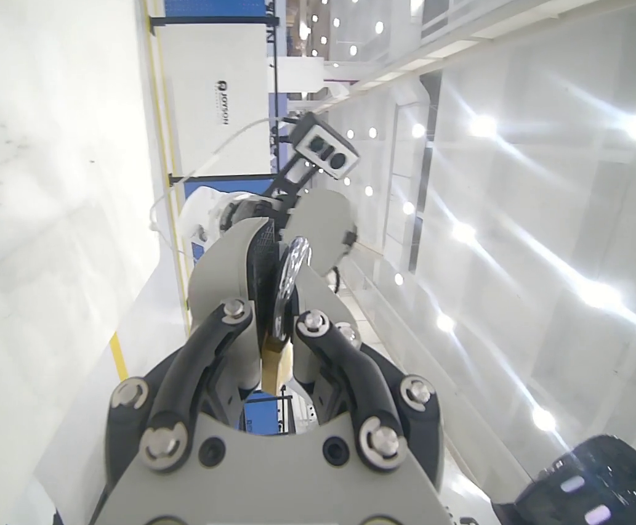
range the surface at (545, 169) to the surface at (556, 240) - 1.5 meters.
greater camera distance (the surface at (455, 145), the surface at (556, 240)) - The surface at (455, 145).
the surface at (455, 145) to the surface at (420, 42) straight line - 2.9 meters.
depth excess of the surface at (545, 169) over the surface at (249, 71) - 3.6 meters.
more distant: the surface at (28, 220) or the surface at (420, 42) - The surface at (420, 42).
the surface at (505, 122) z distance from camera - 6.9 meters.
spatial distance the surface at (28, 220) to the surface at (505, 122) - 8.6 meters.
